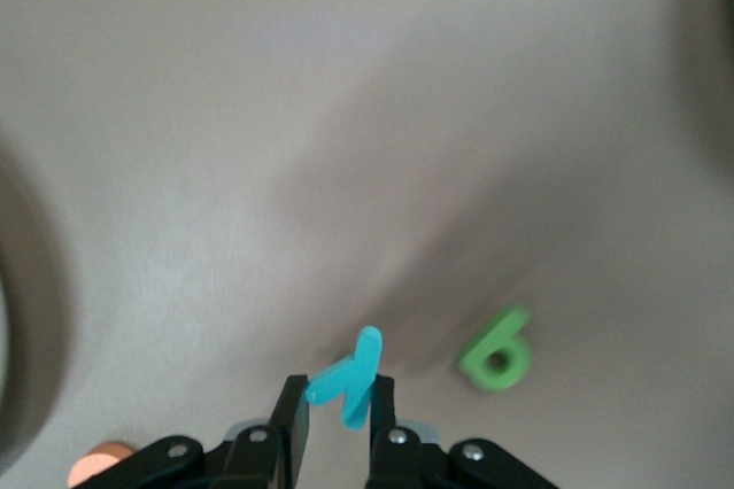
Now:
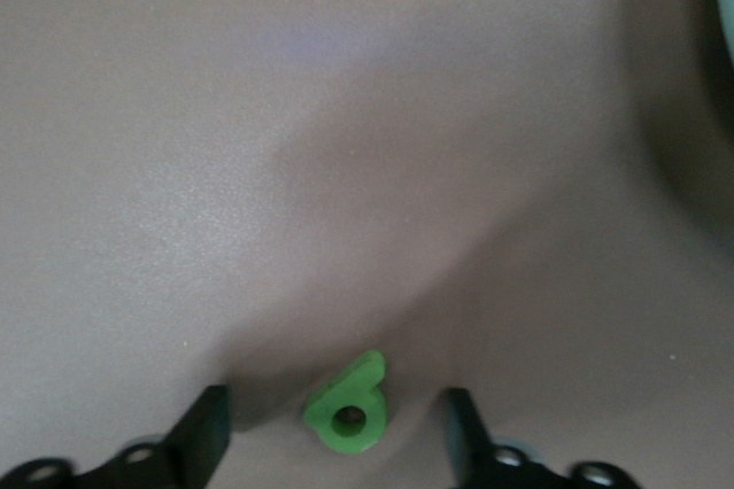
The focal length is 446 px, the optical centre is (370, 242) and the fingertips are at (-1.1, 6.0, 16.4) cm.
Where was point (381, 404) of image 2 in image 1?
[525, 345]
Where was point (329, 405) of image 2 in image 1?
[480, 353]
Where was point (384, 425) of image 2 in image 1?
[530, 361]
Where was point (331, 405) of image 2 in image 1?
[481, 353]
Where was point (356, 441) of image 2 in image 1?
[507, 377]
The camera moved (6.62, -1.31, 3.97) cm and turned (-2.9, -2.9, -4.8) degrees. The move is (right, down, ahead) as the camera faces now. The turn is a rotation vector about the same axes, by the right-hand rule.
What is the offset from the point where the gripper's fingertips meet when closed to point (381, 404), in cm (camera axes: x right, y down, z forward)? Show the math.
In image 1: (525, 345)
Lens distortion: small
With the camera's turn undone = (525, 345) rotated by (2.9, 2.9, 4.8) degrees = (540, 337)
Shift in x = 540 − 381 = 159 px
Pixels from centre = 540 − 370 = 170 px
Depth = (focal length × move right − pixels from centre × move ahead) / shift = (446 × 6.62 − 170 × 3.97) / 159 = (2952.52 − 674.9) / 159 = 2277.62 / 159 = 14.3 cm
Right of the camera = (x − centre x) × depth / focal length = (381 − 370) × 14.3 / 446 = 0.4 cm
Down from the camera = (y − centre y) × depth / focal length = (404 − 242) × 14.3 / 446 = 5.2 cm
From the fingertips = (right, down, depth) − fingertips = (0.4, 5.2, 14.3) − (-1.1, 6.0, 16.4) = (1.5, -0.8, -2.1) cm
If I closed now, would that point be between the fingertips? yes
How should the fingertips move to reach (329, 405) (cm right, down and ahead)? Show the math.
In image 1: (480, 353)
Lens distortion: small
With the camera's turn undone = (480, 353) rotated by (2.9, 2.9, 4.8) degrees = (494, 340)
Shift in x = 494 − 329 = 165 px
Pixels from centre = 494 − 370 = 124 px
Depth = (focal length × move right − pixels from centre × move ahead) / shift = (446 × 6.62 − 124 × 3.97) / 165 = (2952.52 − 492.28) / 165 = 2460.24 / 165 = 14.9 cm
Right of the camera = (x − centre x) × depth / focal length = (329 − 370) × 14.9 / 446 = -1.4 cm
Down from the camera = (y − centre y) × depth / focal length = (405 − 242) × 14.9 / 446 = 5.4 cm
From the fingertips = (right, down, depth) − fingertips = (-1.4, 5.4, 14.9) − (-1.1, 6.0, 16.4) = (-0.3, -0.6, -1.5) cm
If I closed now, would that point be between the fingertips? yes
